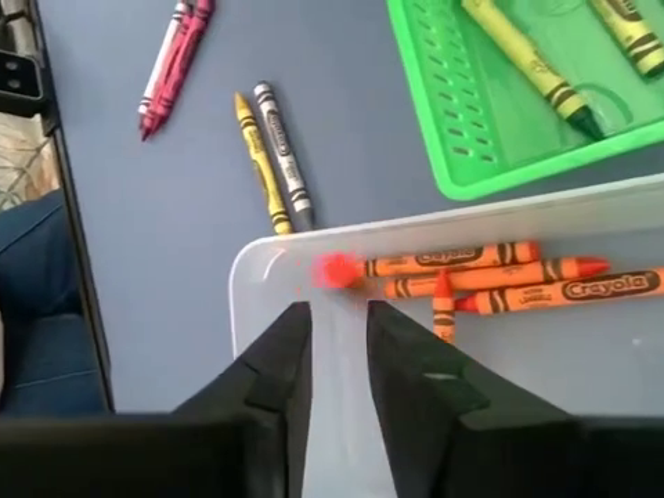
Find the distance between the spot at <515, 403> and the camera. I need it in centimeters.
About 6.1 centimeters
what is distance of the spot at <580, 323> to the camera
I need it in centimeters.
About 17.6 centimeters
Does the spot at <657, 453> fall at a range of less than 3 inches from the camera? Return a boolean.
True
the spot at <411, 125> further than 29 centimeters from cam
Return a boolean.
False
